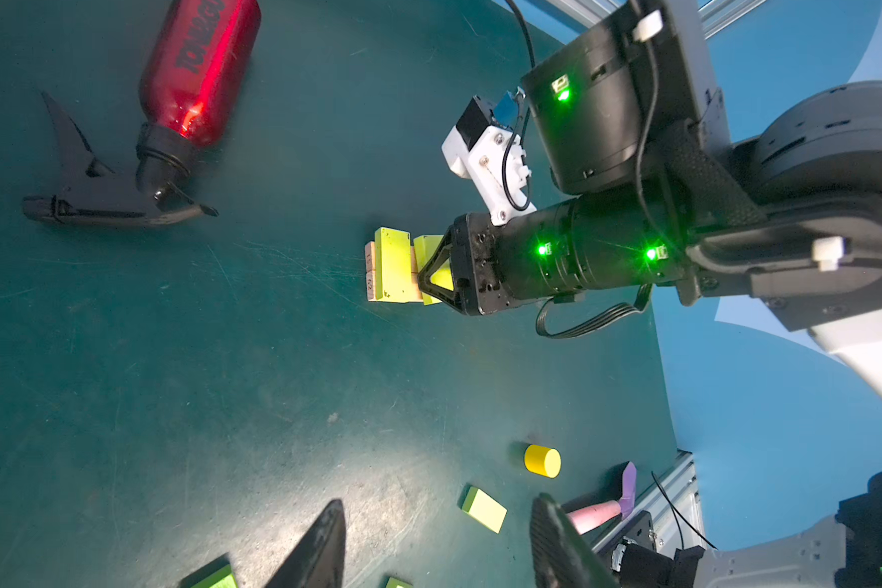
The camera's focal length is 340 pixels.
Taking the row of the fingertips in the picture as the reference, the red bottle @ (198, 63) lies above it.
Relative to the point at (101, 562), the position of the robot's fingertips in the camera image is higher.
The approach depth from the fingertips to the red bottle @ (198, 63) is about 20.1 centimetres.
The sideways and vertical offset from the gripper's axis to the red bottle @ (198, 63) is 15.1 centimetres to the left and 12.5 centimetres up.
